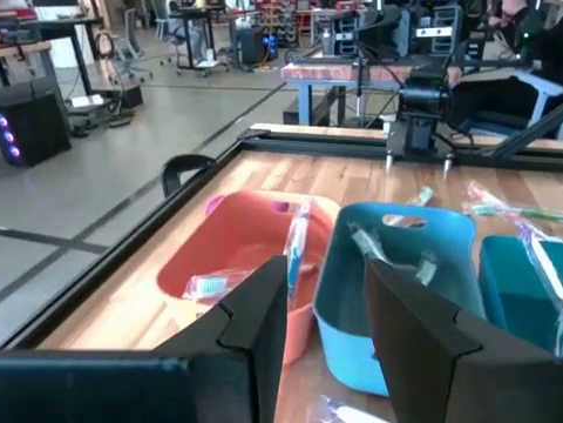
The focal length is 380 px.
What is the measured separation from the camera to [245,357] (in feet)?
0.185

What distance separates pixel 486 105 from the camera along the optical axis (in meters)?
1.880

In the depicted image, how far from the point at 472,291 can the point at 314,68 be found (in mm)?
1567

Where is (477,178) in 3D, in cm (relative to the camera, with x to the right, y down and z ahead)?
(34.3, -5.8, 65.2)

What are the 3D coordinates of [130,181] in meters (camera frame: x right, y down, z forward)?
(-1.112, -0.221, 2.833)

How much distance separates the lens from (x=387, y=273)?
9.2 centimetres

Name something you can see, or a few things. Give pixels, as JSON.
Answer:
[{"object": "orange bin", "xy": [231, 264]}]

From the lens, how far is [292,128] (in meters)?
0.899

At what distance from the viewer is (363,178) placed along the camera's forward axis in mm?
675

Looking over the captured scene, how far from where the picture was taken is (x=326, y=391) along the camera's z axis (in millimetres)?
315

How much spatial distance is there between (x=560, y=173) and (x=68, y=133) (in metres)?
3.859

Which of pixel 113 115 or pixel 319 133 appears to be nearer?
pixel 319 133

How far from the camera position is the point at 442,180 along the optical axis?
0.655m

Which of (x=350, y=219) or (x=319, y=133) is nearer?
(x=350, y=219)

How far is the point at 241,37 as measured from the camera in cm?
533.2

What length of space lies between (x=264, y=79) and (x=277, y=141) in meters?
4.825

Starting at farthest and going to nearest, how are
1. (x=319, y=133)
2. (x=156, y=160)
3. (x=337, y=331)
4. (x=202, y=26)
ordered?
(x=202, y=26), (x=156, y=160), (x=319, y=133), (x=337, y=331)

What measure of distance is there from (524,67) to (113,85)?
4379mm
